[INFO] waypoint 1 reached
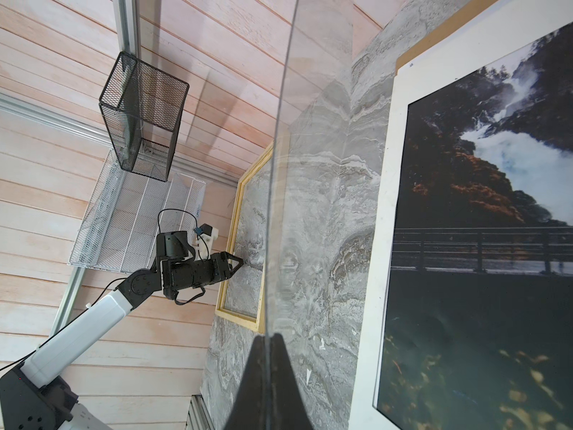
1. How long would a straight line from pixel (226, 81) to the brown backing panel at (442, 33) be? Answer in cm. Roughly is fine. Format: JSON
{"result_cm": 40}
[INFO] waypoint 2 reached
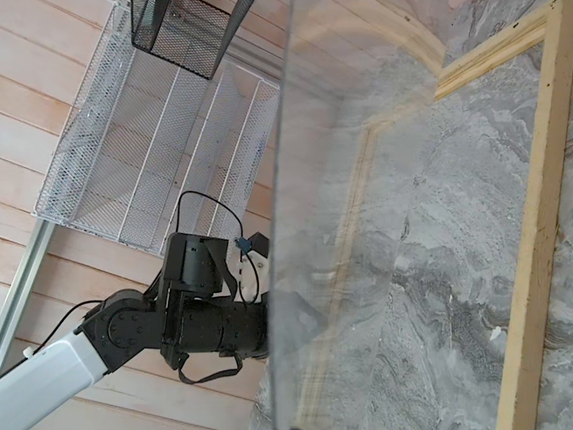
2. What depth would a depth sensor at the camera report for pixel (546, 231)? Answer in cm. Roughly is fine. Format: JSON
{"result_cm": 35}
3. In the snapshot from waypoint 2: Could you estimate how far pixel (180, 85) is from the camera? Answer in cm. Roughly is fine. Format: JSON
{"result_cm": 70}
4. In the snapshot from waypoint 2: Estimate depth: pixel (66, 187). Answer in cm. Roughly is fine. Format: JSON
{"result_cm": 68}
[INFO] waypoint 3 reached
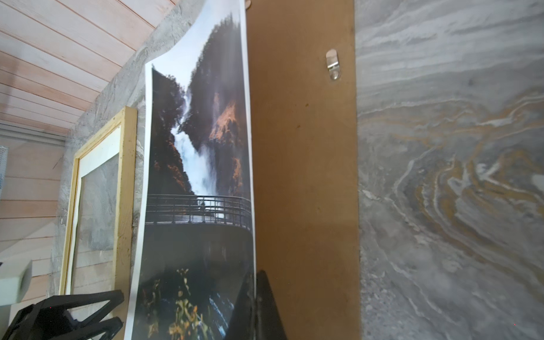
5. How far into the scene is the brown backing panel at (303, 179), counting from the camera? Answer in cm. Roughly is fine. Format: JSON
{"result_cm": 16}
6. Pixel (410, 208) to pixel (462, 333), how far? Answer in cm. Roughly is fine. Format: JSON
{"result_cm": 6}
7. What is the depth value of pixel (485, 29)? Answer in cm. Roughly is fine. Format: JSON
{"result_cm": 11}
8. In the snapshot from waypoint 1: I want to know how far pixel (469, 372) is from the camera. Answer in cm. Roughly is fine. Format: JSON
{"result_cm": 19}
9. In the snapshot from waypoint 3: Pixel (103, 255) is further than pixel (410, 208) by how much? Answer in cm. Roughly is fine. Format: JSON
{"result_cm": 23}
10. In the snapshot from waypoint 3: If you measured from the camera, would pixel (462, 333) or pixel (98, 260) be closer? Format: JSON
{"result": "pixel (462, 333)"}
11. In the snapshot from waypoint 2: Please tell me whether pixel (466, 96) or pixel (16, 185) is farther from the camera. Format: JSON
{"result": "pixel (16, 185)"}
